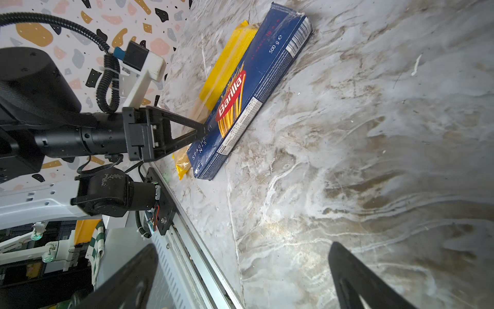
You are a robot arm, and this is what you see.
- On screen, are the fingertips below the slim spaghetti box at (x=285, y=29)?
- Yes.
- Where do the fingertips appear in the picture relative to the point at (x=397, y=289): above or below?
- The fingertips appear above the point at (x=397, y=289) in the picture.
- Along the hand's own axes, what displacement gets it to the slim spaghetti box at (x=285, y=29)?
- 5.3cm to the right, 12.2cm up and 20.5cm forward in the gripper frame.
